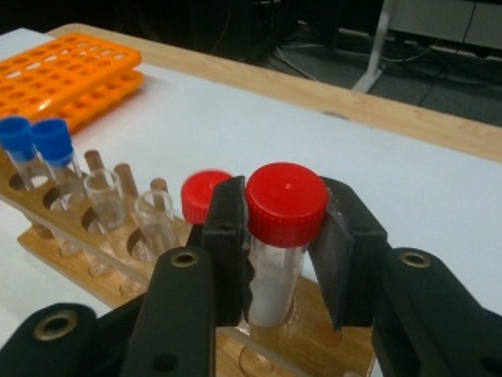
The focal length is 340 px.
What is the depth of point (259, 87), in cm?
46.0
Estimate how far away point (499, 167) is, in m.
0.312
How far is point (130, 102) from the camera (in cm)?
40.2
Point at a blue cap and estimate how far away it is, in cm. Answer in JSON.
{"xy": [11, 129], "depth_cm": 16.7}
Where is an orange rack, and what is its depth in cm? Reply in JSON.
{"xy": [66, 79], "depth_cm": 34.9}
